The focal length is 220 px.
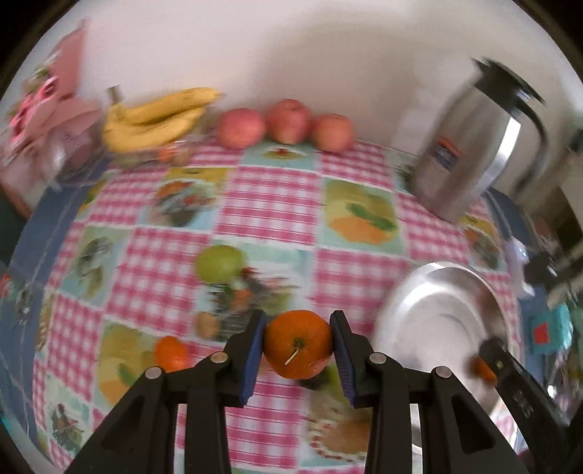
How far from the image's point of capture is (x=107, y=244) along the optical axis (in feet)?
0.762

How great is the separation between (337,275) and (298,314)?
0.476 ft

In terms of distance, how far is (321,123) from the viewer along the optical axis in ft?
1.016

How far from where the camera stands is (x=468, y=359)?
0.205 m

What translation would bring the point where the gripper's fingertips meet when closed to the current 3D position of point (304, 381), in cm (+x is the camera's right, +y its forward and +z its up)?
(0.9, 6.2, -8.5)

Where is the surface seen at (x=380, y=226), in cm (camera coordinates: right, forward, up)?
(11.2, 27.9, 4.0)

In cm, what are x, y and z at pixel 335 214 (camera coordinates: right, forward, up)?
(5.1, 28.0, 5.4)

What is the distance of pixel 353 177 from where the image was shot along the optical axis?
320mm

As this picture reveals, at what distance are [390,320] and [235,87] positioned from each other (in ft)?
1.388

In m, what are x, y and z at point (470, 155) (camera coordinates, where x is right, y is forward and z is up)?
(0.232, 0.207, 0.135)

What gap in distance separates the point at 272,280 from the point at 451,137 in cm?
30.0

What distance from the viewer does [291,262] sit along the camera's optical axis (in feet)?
0.813

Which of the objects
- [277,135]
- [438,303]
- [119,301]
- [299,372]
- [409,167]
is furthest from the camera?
[409,167]

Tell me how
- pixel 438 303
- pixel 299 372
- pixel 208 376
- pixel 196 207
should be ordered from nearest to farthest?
pixel 208 376 < pixel 299 372 < pixel 438 303 < pixel 196 207

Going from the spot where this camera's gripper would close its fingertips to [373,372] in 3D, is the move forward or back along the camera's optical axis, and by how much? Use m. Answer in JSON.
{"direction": "back", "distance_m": 0.061}

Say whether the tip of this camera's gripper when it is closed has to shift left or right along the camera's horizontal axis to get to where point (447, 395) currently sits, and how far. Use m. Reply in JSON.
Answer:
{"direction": "right", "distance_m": 0.051}

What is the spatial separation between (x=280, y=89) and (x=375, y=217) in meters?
0.270

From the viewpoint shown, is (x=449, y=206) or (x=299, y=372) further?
(x=449, y=206)

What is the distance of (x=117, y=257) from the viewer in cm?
22.6

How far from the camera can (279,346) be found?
0.323ft

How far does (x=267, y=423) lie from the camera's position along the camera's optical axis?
0.168 meters

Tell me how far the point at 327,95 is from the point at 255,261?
0.307 meters

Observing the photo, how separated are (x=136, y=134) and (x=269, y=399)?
40.8 centimetres

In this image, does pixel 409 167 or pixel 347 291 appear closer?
pixel 347 291

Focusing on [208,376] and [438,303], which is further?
[438,303]

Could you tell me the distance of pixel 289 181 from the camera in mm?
299

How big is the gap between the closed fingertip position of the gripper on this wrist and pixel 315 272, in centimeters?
11.7
